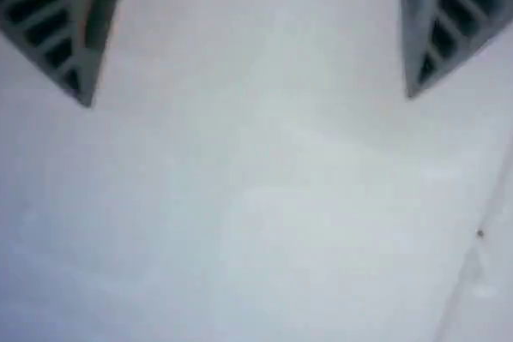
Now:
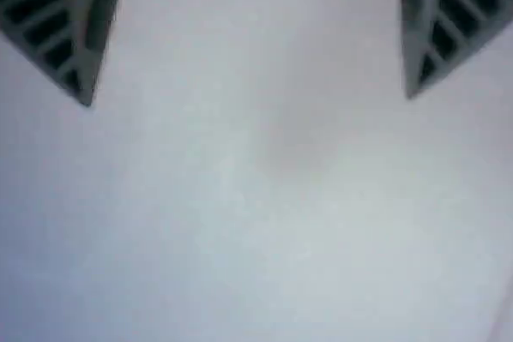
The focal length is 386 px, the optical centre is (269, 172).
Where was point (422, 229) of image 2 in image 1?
[389, 336]
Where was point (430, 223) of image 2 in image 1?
[396, 329]
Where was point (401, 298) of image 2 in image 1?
out of view
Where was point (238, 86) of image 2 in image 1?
[217, 199]
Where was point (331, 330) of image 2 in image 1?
out of view
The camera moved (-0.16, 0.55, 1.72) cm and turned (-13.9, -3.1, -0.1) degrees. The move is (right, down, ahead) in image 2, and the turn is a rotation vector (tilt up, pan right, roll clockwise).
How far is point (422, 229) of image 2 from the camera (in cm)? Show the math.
Same point in image 1: (389, 336)
Lens distortion: small
Without the rotation = (389, 336) rotated by (13.9, 3.1, 0.1) degrees = (403, 236)
Parallax in x = 403 − 422 = -19 px
Pixels from centre = 403 − 269 = 134 px
Depth = (focal length × move right − pixels from centre × move ahead) / parallax = (386 × (-0.16) − 134 × 1.72) / (-19) = (-61.76 − 230.48) / (-19) = -292.24 / (-19) = 15.4 cm
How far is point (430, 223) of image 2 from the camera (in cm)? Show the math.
Same point in image 1: (396, 329)
Lens distortion: small
Without the rotation = (396, 329) rotated by (13.9, 3.1, 0.1) degrees = (410, 230)
Parallax in x = 410 − 430 = -20 px
Pixels from centre = 410 − 269 = 141 px
Depth = (focal length × move right − pixels from centre × move ahead) / parallax = (386 × (-0.16) − 141 × 1.72) / (-20) = (-61.76 − 242.52) / (-20) = -304.28 / (-20) = 15.2 cm
